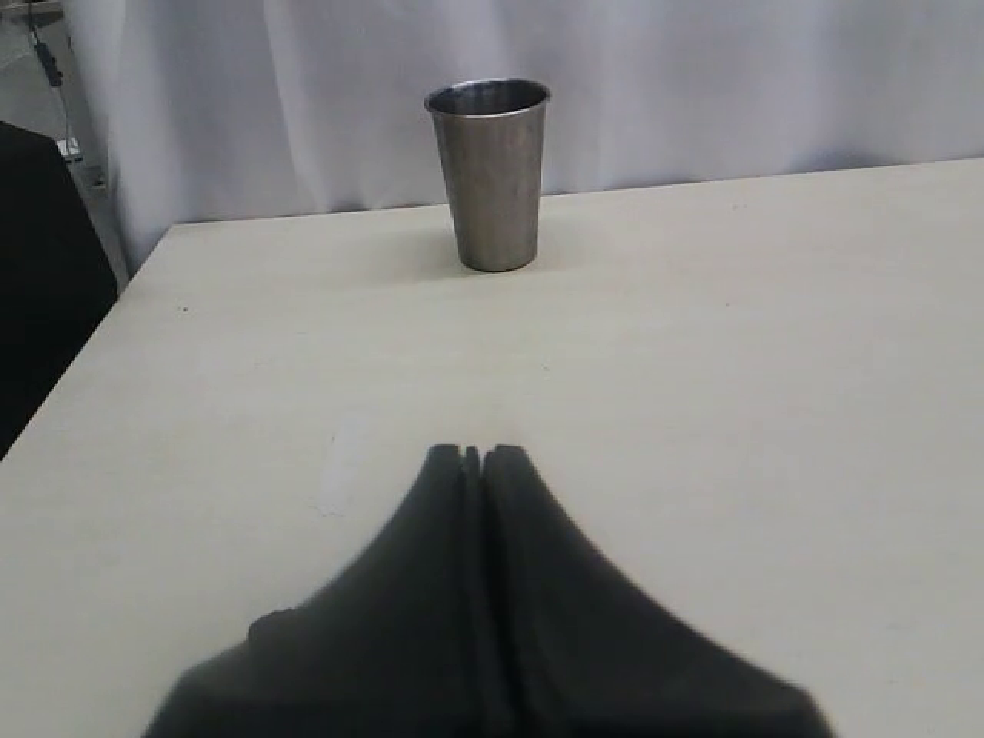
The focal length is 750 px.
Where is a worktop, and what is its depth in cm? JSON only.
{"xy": [767, 385], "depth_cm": 43.1}
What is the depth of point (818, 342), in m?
0.46
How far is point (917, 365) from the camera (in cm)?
43.4
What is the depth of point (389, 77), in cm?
62.8
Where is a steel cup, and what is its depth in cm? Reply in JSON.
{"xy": [494, 171], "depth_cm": 52.6}
